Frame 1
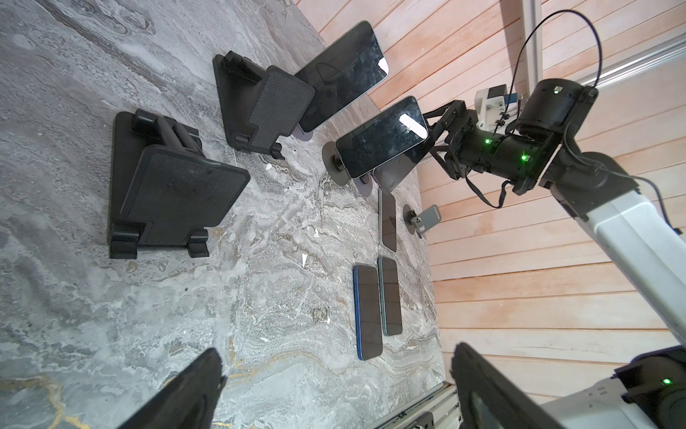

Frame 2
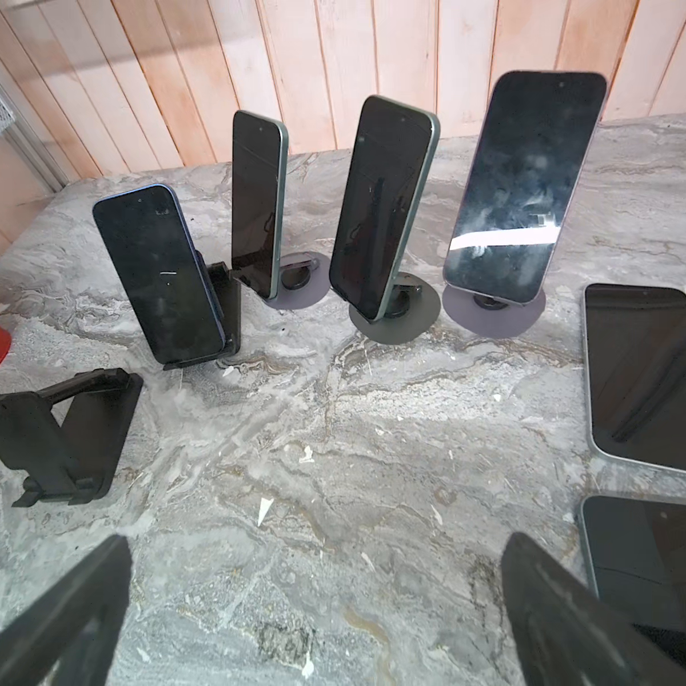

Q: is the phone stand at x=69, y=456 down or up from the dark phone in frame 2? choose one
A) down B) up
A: A
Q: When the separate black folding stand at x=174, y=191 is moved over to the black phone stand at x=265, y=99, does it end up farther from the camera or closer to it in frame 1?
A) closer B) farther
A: B
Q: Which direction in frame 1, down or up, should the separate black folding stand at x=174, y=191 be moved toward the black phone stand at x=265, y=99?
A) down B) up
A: B
